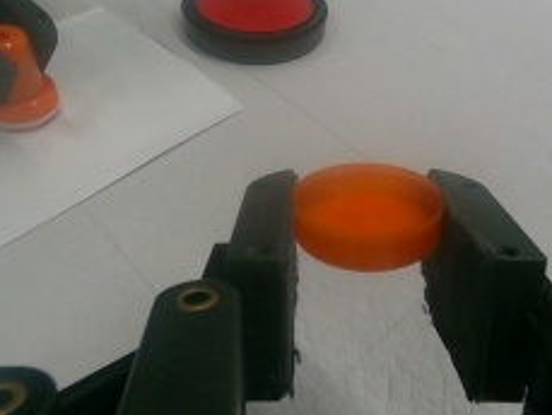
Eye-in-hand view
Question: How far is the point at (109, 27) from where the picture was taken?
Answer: roughly 24.9 centimeters

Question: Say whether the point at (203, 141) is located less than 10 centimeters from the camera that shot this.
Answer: no

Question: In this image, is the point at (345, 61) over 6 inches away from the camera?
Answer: yes

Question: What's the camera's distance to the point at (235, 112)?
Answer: roughly 21.3 centimeters

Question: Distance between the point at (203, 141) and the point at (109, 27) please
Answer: roughly 9.1 centimeters

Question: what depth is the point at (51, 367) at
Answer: roughly 14.4 centimeters

